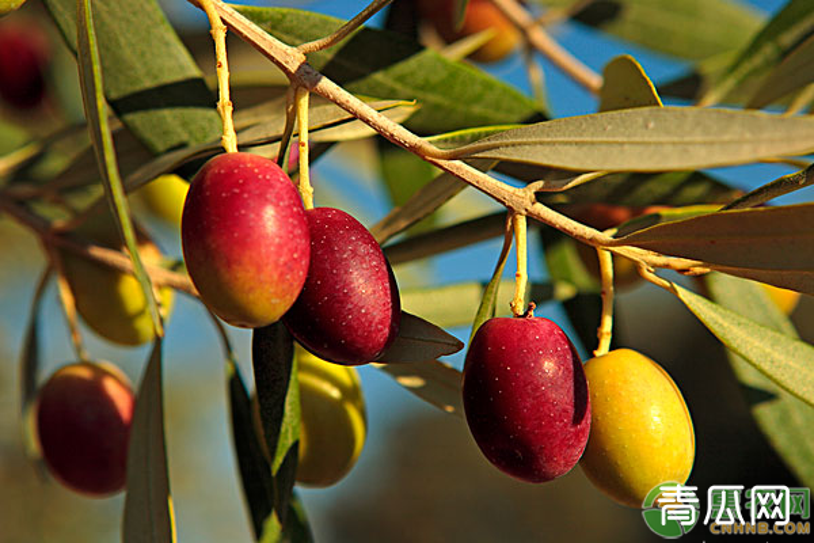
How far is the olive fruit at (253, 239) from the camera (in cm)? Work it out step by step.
Edge pixels: (244, 151), (244, 328)
Actual size ≈ 2.2 cm
Size in the image = 328 - 151 = 177 px
Focal length ≈ 1450 px
Distance = focal length × actual size / size in the image = 1450 × 2.2 / 177 = 18.0 cm
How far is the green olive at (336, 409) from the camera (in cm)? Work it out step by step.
Edge pixels: (308, 352), (307, 488)
Actual size ≈ 2.4 cm
Size in the image = √((308 - 307)² + (488 - 352)²) = 136 px
Distance = focal length × actual size / size in the image = 1450 × 2.4 / 136 = 25.6 cm
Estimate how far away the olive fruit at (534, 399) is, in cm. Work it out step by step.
Edge pixels: (528, 316), (529, 482)
Actual size ≈ 2.3 cm
Size in the image = √((529 - 528)² + (482 - 316)²) = 166 px
Distance = focal length × actual size / size in the image = 1450 × 2.3 / 166 = 20.1 cm
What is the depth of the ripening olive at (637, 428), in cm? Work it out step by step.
Edge pixels: (635, 350), (635, 508)
Actual size ≈ 2.3 cm
Size in the image = 508 - 350 = 158 px
Distance = focal length × actual size / size in the image = 1450 × 2.3 / 158 = 21.1 cm
